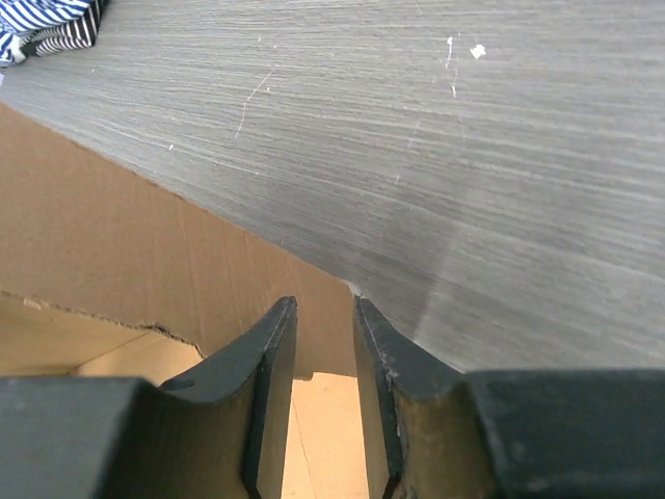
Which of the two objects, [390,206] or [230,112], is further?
[230,112]

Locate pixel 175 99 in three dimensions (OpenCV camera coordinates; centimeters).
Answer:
(-13.8, -14.1, 36.9)

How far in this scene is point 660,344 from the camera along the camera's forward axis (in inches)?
6.49

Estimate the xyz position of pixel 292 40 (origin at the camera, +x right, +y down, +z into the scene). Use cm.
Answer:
(-2.6, -16.0, 30.3)

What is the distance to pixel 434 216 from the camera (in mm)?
224

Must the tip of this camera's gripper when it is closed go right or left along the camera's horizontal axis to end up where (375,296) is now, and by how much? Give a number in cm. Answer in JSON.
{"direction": "right", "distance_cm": 3.0}

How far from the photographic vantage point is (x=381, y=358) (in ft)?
0.29

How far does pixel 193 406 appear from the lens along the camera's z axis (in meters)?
0.04

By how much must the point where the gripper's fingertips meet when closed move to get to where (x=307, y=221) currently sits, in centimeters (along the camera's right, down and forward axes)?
(-1.1, -3.9, 12.0)

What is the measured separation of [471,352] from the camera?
0.20m

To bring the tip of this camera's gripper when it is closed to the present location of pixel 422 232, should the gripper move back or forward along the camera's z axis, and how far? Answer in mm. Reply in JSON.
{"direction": "forward", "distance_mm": 77}

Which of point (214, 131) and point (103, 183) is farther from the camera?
point (214, 131)

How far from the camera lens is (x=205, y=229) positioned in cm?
16.2

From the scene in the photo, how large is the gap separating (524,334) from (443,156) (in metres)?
0.10

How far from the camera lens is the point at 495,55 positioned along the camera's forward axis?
0.22m

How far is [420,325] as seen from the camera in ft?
0.72

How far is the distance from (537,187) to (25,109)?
638 millimetres

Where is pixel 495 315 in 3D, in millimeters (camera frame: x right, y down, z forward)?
(83, 30, 200)

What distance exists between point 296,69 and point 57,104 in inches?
14.67

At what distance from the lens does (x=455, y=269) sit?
21.3cm

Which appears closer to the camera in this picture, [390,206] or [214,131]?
[390,206]

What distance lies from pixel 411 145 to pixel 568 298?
4.60 inches

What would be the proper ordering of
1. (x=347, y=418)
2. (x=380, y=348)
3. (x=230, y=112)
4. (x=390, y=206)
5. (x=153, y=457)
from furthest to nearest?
(x=230, y=112) → (x=390, y=206) → (x=347, y=418) → (x=380, y=348) → (x=153, y=457)

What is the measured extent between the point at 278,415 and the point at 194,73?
0.35m

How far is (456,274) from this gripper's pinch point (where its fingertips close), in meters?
0.10

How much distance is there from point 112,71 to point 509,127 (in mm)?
421

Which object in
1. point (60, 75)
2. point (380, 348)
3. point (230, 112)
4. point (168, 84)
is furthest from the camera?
point (60, 75)
